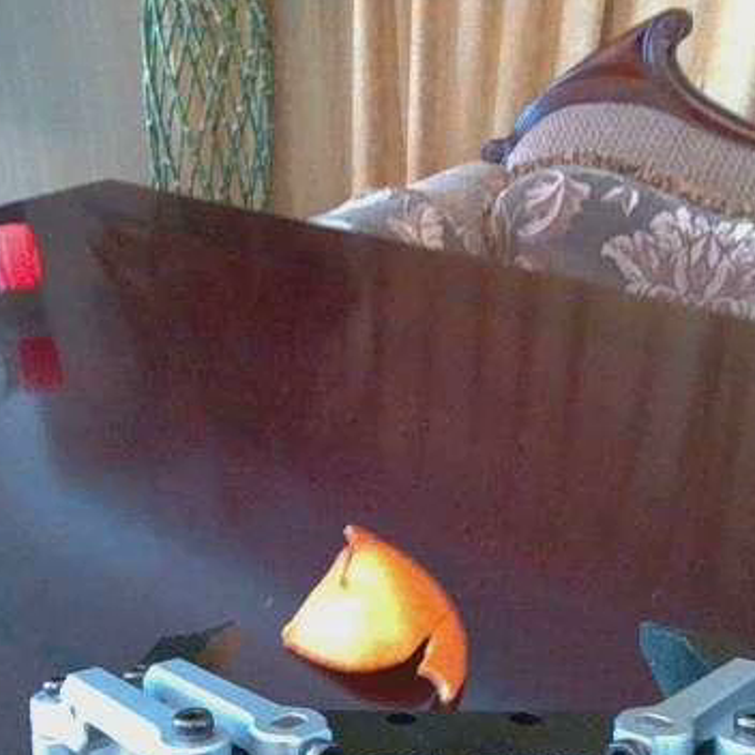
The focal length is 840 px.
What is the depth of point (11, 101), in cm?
236.0
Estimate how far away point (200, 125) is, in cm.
207.6
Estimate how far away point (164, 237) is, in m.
0.57
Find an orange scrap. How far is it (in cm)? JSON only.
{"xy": [374, 616], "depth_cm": 23.4}
